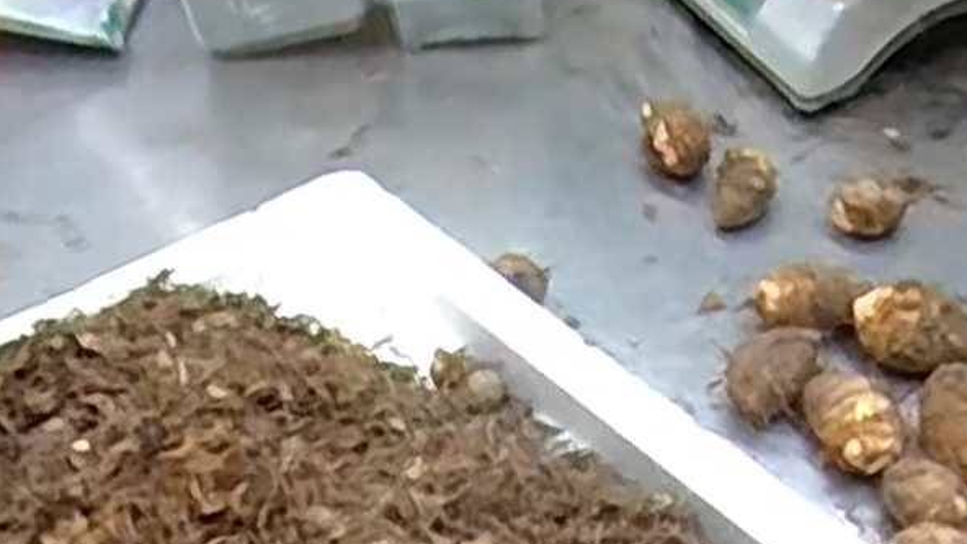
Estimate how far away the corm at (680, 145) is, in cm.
85.7
